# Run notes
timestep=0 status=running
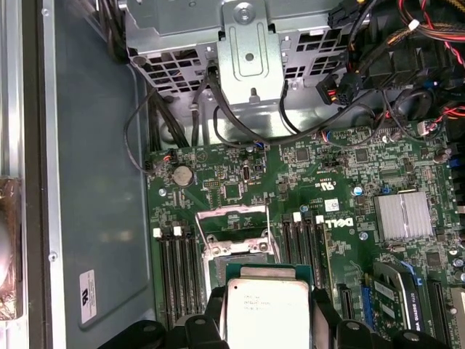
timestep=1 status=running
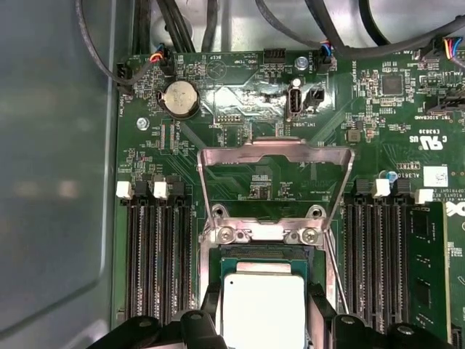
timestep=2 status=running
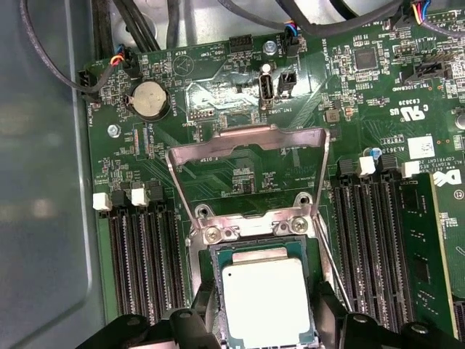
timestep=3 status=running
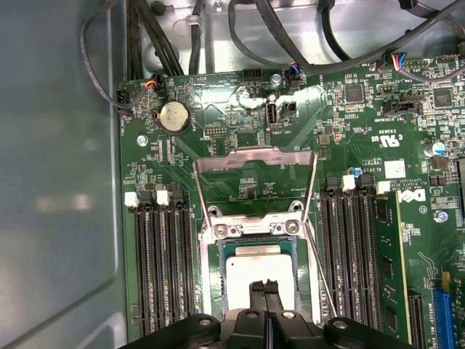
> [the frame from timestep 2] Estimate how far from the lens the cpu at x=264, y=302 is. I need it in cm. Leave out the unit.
14.7
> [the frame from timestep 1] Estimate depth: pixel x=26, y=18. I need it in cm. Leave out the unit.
10.6
